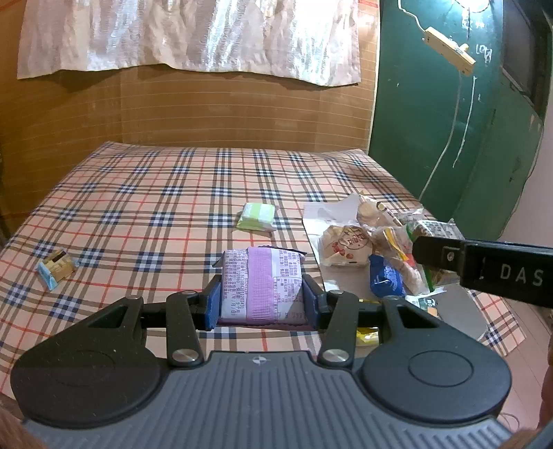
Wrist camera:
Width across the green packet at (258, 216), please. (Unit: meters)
About 0.055m.
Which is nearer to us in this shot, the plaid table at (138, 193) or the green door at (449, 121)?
The plaid table.
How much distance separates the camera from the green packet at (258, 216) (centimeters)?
About 41.4cm.
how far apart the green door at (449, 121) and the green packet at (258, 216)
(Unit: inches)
About 29.6in.
